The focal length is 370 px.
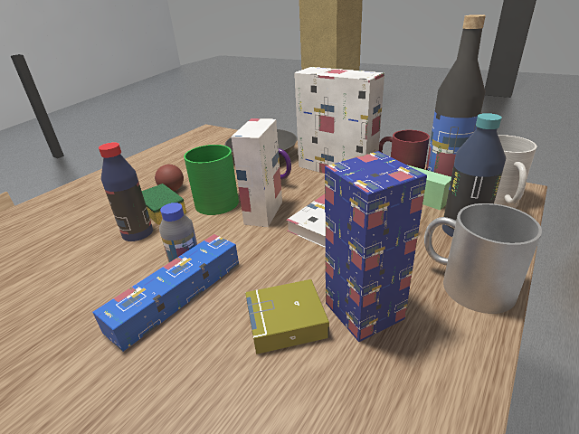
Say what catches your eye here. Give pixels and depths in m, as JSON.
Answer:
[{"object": "box", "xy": [371, 240], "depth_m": 0.363}, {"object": "bottle", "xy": [476, 169], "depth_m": 0.529}]

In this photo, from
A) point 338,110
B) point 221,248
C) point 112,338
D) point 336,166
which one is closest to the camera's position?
point 336,166

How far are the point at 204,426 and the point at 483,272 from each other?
347 mm

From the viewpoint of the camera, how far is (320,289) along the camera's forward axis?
0.517 metres

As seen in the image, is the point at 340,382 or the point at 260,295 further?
the point at 260,295

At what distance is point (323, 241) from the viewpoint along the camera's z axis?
595 mm

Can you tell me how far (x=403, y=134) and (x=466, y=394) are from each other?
514 mm

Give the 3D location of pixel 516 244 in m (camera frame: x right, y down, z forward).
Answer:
(0.247, 0.030, 0.407)

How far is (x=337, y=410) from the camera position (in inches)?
14.62

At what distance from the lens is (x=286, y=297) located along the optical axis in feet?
1.533

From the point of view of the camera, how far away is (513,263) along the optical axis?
42.1cm

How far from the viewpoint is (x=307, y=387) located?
39.4cm

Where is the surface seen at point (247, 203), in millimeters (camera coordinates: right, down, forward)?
(-72, -22, 640)

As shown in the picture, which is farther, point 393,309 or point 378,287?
point 393,309

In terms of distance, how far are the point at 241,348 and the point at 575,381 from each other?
43.68 inches

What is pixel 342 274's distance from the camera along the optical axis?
42.4 cm

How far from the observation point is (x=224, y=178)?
2.213 feet

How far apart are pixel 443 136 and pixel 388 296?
372 millimetres
